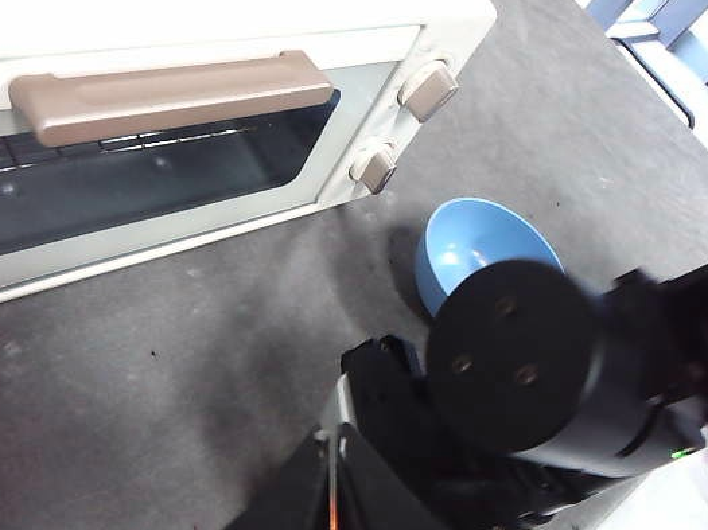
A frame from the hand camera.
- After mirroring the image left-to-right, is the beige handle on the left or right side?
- Right.
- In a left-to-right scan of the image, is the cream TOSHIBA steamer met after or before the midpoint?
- Before.
